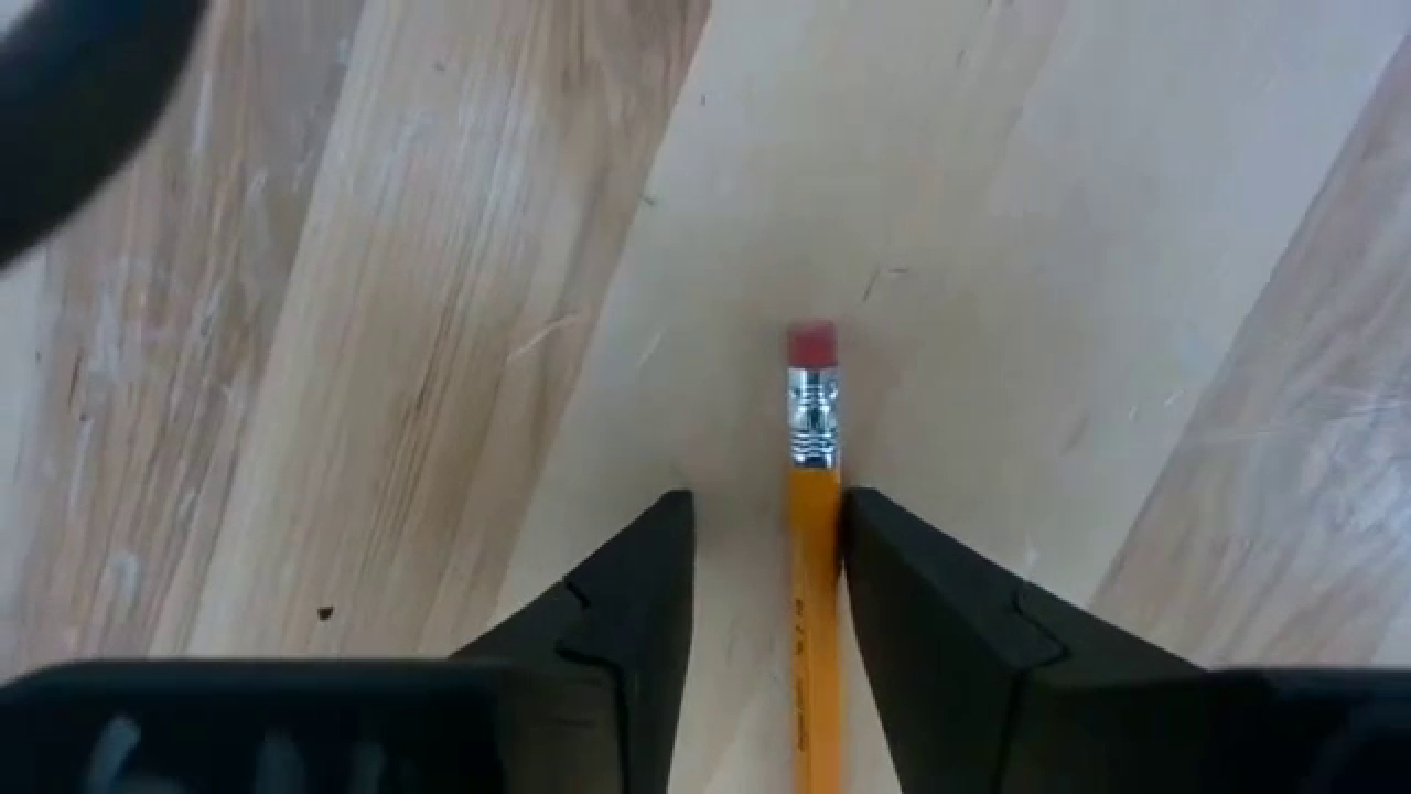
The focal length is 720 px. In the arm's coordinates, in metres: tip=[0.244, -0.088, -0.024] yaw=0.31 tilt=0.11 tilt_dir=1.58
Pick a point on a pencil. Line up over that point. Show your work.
Pencil: at (816, 473)
Where the gripper would land: (776, 529)
Offset right in the picture ≈ 0.005 m
Offset up in the picture ≈ 0.011 m
Picture right, in the arm's axes = (cos(yaw), sin(yaw)) = (cos(0.31), sin(0.31)) = (0.952, 0.305)
Picture up, in the arm's axes = (-sin(yaw), cos(yaw)) = (-0.305, 0.952)
Move = offset right * picture right + offset up * picture up = 0.005 * (0.952, 0.305) + 0.011 * (-0.305, 0.952) = (0.001, 0.012) m
Target = tip + move = (0.244, -0.088) + (0.001, 0.012) = (0.245, -0.076) m
Length of the move = sqrt(0.001^2 + 0.012^2) = 0.012 m
Lined up to begin with (within 0.02 m)? 0.012 < 0.02, so yes
